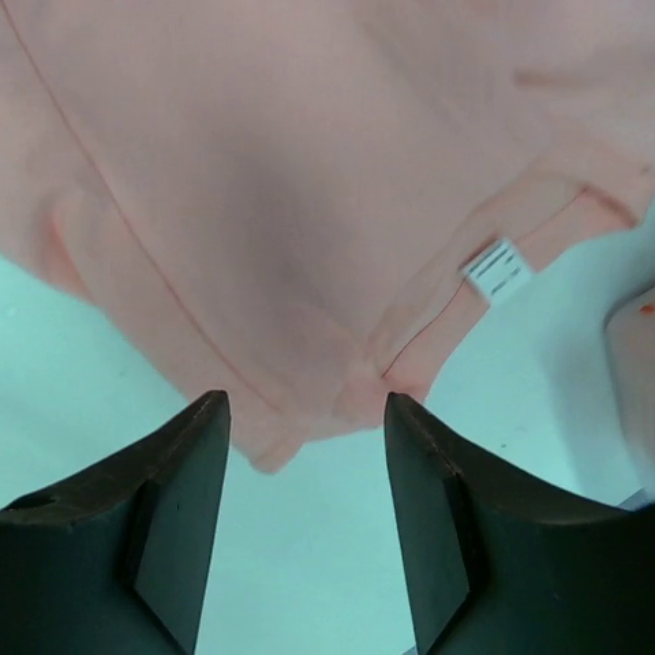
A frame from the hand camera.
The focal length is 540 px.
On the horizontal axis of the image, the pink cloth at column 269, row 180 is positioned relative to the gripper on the left.
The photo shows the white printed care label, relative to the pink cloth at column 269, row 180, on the right.
